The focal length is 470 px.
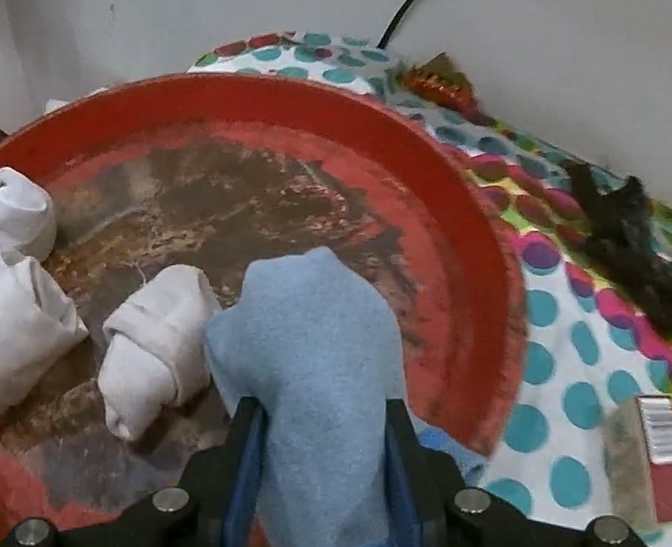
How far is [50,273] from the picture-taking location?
0.733 ft

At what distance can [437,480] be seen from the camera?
0.085 metres

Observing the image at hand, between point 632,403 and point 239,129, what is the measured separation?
0.967 feet

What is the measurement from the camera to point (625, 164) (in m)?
0.324

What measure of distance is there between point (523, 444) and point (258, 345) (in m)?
0.139

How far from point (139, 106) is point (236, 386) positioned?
261mm

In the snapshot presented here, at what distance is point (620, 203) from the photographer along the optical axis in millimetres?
233

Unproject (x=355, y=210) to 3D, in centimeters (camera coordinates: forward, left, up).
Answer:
(27.3, -1.1, 3.7)

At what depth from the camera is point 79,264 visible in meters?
0.229

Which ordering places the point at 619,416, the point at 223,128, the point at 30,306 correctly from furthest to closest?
the point at 223,128
the point at 619,416
the point at 30,306

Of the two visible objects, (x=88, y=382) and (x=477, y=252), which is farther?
(x=477, y=252)

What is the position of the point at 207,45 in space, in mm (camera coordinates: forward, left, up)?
(506, 154, 278)

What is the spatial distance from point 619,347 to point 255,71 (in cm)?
31.8

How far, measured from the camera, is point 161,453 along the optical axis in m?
0.169

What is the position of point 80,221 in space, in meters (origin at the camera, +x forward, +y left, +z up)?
(0.250, 0.152, 0.032)

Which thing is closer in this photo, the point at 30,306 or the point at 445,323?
the point at 30,306

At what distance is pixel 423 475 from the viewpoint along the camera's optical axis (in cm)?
8.5

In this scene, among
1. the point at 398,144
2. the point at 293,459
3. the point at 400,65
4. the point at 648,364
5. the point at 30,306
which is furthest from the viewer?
the point at 400,65

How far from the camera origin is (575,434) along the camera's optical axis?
18.8 centimetres

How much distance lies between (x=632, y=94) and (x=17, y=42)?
3.692 ft

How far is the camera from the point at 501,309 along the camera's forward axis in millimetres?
195

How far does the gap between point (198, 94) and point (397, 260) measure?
18.7 centimetres
